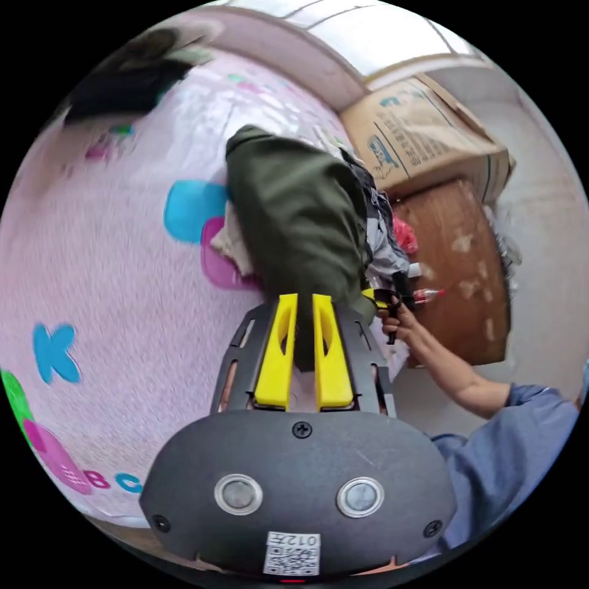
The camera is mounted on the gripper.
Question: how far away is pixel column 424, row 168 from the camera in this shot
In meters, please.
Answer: 0.620 metres.

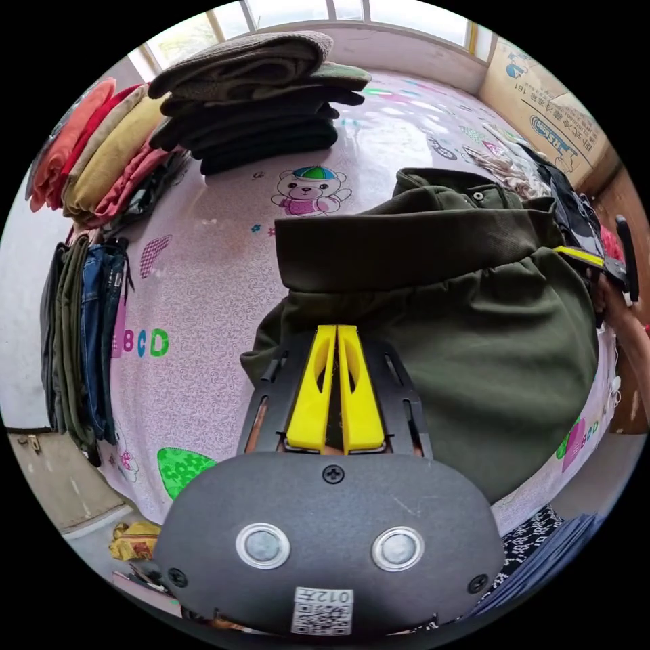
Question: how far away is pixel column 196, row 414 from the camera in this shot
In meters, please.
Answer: 0.210 metres.

